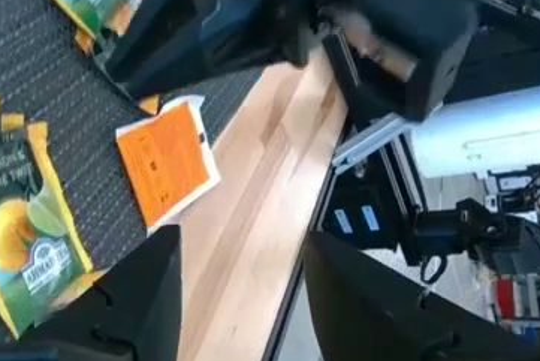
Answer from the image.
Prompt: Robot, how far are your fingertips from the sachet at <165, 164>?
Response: 18.5 centimeters.

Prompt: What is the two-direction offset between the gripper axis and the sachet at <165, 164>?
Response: Left: 3.5 centimeters and down: 4.3 centimeters.

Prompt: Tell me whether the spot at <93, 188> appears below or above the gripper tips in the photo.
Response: Above.

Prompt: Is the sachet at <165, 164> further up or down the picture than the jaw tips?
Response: Up.

